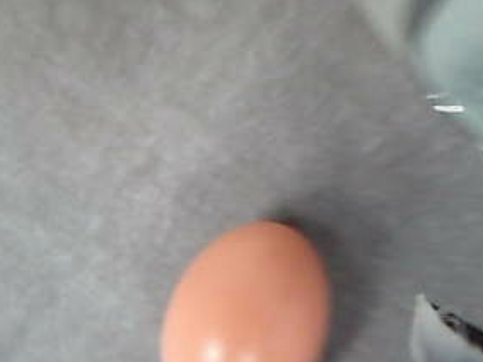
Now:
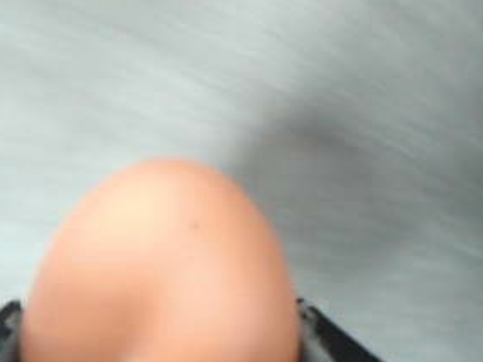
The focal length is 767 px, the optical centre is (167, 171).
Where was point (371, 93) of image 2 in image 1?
[349, 172]
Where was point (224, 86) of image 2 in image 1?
[238, 150]
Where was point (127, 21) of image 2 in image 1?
[172, 91]
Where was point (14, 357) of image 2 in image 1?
on the gripper
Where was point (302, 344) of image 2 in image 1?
on the gripper
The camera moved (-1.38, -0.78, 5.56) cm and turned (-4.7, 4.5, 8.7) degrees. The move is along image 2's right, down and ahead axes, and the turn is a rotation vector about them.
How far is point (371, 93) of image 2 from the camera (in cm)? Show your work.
Same point in image 1: (349, 172)
Lens distortion: small
With the camera's turn undone = (349, 172) rotated by (4.7, -4.5, -8.7) degrees = (281, 87)
Disparity in x = 281 − 371 = -90 px
Pixels from centre = 281 − 167 = 114 px
Depth = (focal length × move right − pixels from centre × move ahead) / disparity = (767 × (-1.38) − 114 × 5.56) / (-90) = (-1058.46 − 633.84) / (-90) = -1692.3 / (-90) = 18.8 cm
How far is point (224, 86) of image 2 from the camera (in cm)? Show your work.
Same point in image 1: (238, 150)
Lens distortion: small
With the camera's turn undone = (238, 150) rotated by (4.7, -4.5, -8.7) degrees = (169, 81)
Disparity in x = 169 − 224 = -55 px
Pixels from centre = 169 − 167 = 2 px
Depth = (focal length × move right − pixels from centre × move ahead) / disparity = (767 × (-1.38) − 2 × 5.56) / (-55) = (-1058.46 − 11.12) / (-55) = -1069.58 / (-55) = 19.4 cm
